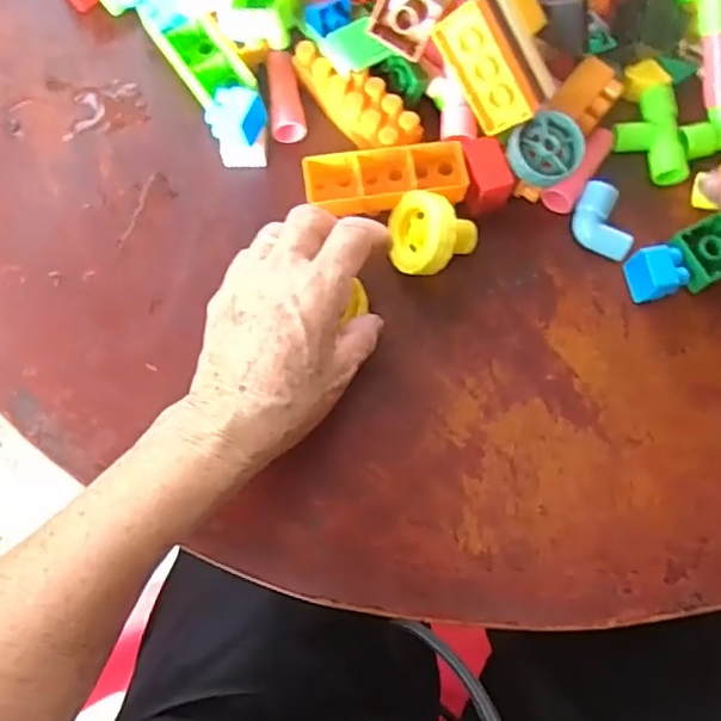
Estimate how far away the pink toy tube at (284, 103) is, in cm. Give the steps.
Edge pixels: (283, 51), (289, 144)
Physical size ≈ 5.6 cm
Apparent size = √((289 − 283)² + (144 − 51)²) = 93 px
Focal length ≈ 680 px
Depth = focal length × physical size ÷ apparent size = 680 × 5.6 ÷ 93 = 40.9 cm
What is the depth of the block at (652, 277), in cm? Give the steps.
Edge pixels: (625, 282), (684, 262)
Physical size ≈ 3.4 cm
Apparent size = √((684 − 625)² + (282 − 262)²) = 62 px
Depth = focal length × physical size ÷ apparent size = 680 × 3.4 ÷ 62 = 37.3 cm
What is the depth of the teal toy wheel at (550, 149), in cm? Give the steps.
Edge pixels: (513, 173), (578, 126)
Physical size ≈ 4.4 cm
Apparent size = √((578 − 513)² + (173 − 126)²) = 80 px
Depth = focal length × physical size ÷ apparent size = 680 × 4.4 ÷ 80 = 37.4 cm
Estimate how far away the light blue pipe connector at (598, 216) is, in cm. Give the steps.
Edge pixels: (602, 181), (602, 256)
Physical size ≈ 4.3 cm
Apparent size = 256 − 181 = 75 px
Depth = focal length × physical size ÷ apparent size = 680 × 4.3 ÷ 75 = 39.0 cm
